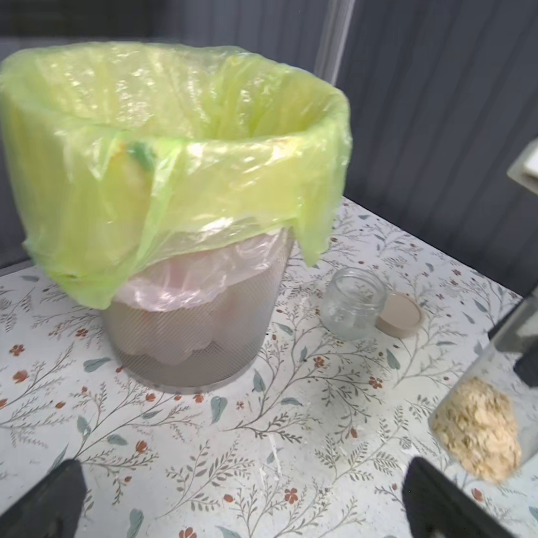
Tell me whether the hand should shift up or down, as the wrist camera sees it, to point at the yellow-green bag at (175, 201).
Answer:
up
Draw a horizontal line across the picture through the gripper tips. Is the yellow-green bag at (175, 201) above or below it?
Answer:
above
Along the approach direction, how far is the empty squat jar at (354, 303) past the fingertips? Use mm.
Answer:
315 mm
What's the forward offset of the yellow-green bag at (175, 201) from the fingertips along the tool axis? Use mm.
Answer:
125 mm
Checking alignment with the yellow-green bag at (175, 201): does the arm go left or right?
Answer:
left
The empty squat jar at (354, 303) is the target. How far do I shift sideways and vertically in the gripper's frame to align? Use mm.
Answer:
148 mm right / 123 mm down
